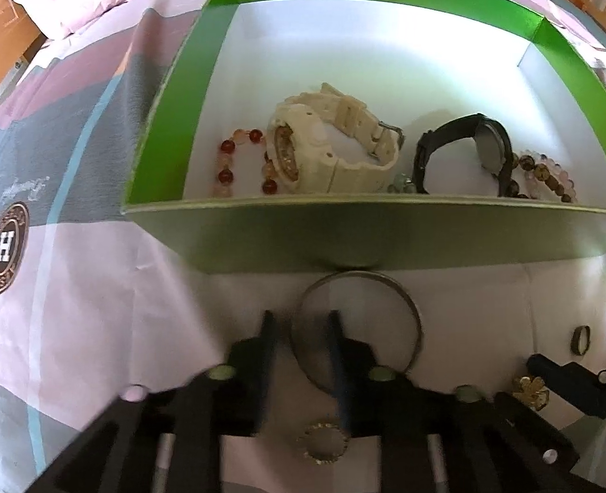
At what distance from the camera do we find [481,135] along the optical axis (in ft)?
0.447

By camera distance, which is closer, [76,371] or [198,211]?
[198,211]

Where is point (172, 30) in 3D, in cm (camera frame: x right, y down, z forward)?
(-13.6, -22.7, 21.8)

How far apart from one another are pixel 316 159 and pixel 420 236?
0.168ft

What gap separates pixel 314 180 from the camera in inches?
4.66

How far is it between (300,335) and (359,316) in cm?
2.8

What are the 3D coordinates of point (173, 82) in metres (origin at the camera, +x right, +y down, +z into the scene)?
(-0.049, -0.062, 0.089)

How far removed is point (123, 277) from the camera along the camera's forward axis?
135 millimetres

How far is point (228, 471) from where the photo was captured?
10.3 cm

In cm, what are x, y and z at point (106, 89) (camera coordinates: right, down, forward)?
(-18.1, -14.5, 19.2)

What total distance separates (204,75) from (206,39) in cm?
2.2

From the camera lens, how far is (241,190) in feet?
0.486

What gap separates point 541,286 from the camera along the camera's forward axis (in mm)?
126

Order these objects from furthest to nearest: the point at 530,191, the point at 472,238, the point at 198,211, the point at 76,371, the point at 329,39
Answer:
the point at 329,39
the point at 530,191
the point at 76,371
the point at 472,238
the point at 198,211

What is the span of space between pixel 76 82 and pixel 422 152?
34.4 cm

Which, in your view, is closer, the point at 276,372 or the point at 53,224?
the point at 276,372

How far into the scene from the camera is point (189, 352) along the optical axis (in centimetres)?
12.2

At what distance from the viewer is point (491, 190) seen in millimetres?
145

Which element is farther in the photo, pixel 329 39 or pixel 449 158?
pixel 329 39

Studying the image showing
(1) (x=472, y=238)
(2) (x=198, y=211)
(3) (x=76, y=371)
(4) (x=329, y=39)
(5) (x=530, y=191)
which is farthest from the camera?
(4) (x=329, y=39)

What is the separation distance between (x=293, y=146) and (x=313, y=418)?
118mm

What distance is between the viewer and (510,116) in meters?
0.167

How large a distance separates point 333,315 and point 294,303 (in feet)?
0.065
